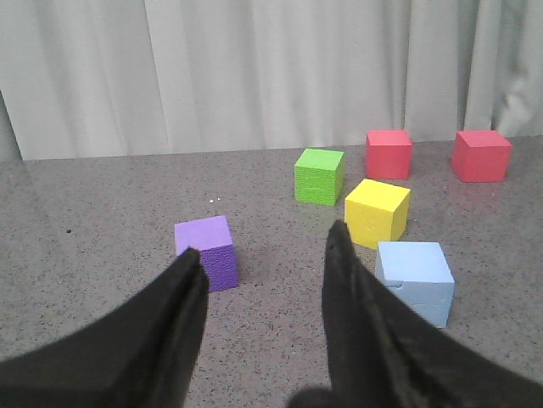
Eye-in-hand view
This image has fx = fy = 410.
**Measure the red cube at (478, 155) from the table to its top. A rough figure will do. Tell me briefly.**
Its top is 61 mm up.

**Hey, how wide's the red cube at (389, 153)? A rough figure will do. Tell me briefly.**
67 mm, roughly.

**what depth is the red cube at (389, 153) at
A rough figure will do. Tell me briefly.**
The depth is 639 mm.

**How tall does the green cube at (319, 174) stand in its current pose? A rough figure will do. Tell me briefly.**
It stands 61 mm high.

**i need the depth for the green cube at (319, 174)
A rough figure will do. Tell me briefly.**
587 mm, roughly.

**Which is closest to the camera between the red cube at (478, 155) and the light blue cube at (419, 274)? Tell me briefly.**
Should be the light blue cube.

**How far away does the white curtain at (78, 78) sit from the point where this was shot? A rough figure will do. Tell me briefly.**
742 mm or so.

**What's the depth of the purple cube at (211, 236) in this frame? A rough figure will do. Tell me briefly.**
It's 456 mm away.

